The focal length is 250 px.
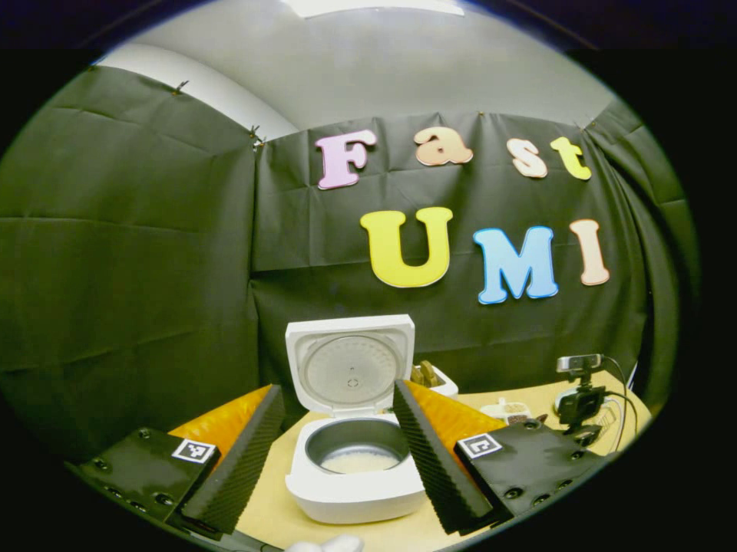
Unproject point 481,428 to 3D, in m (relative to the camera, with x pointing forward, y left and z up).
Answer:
(0.084, -0.056, -0.078)

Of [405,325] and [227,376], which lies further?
[227,376]

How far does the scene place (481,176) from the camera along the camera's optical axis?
89.6 centimetres

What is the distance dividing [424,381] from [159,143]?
4.192ft

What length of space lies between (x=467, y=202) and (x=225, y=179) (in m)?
1.059

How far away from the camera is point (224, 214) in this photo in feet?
2.946

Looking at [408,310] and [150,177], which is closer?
[150,177]

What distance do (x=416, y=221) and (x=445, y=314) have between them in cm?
42.8

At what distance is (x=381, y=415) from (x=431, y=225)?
766 mm

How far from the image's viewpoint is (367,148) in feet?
3.327

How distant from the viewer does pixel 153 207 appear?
536 mm

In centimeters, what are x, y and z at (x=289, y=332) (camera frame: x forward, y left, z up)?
(44.7, 15.2, -12.6)

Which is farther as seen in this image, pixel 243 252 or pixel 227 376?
pixel 243 252

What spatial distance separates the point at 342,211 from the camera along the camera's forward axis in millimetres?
1006

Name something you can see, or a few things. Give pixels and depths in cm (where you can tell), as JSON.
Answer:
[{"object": "stand", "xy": [580, 388]}, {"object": "inner pot", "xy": [358, 452], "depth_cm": 44.7}, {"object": "white rice cooker", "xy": [353, 490]}]

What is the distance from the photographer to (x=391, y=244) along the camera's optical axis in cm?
95.2

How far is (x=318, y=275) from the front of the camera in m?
0.999

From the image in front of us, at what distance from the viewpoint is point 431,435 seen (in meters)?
0.085
